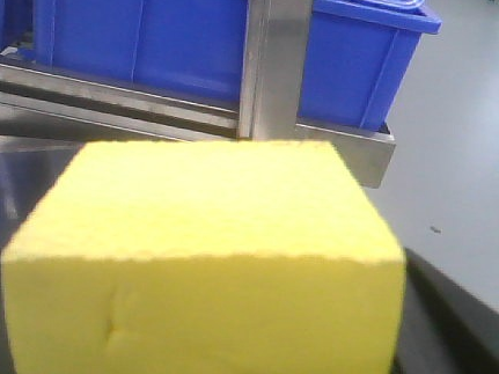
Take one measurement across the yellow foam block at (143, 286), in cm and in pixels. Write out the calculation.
True span: about 5.3 cm
Endpoints: (4, 286), (402, 286)
Span in pixels = 402 - 4 = 398 px
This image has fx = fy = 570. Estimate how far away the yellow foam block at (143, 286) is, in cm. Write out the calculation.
Distance = focal length * true span / span in pixels = 570 * 5.3 / 398 = 7.6 cm
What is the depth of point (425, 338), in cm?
8.9
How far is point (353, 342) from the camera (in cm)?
8.0
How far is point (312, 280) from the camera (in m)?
0.076
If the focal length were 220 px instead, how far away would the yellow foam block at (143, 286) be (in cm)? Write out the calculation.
Distance = focal length * true span / span in pixels = 220 * 5.3 / 398 = 2.9 cm
